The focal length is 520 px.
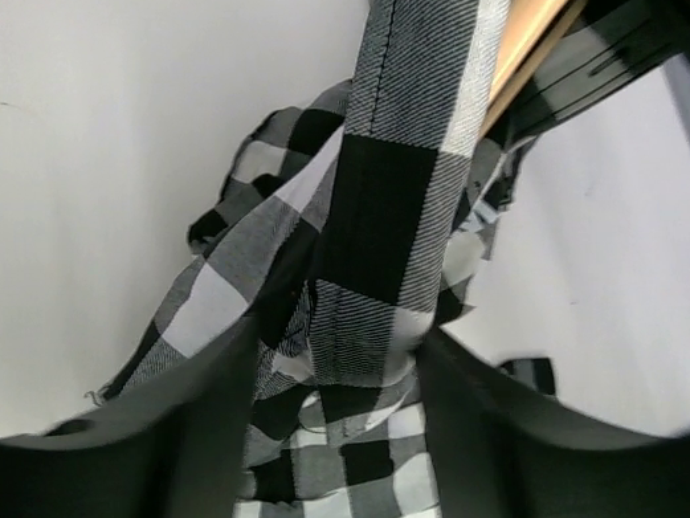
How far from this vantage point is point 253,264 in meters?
0.199

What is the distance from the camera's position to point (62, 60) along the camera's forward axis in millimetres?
402

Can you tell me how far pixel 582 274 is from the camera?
51.1 centimetres

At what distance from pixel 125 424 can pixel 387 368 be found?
0.077 metres

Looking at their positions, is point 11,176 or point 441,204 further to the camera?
point 11,176

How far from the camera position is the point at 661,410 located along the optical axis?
0.502 m

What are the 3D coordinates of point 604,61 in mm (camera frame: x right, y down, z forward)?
(96, -73, 191)

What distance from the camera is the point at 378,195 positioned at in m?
0.125

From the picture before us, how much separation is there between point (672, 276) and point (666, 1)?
48.7cm

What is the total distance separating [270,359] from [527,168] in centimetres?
43.3

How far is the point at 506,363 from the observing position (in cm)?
45.9

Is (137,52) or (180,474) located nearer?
(180,474)

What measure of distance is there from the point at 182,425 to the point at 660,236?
607mm

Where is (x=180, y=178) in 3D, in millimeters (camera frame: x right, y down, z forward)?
(-130, -64, 408)

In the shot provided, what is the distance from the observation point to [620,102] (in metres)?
0.590

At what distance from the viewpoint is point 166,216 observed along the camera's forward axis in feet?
1.304

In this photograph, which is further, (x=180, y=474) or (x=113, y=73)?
(x=113, y=73)
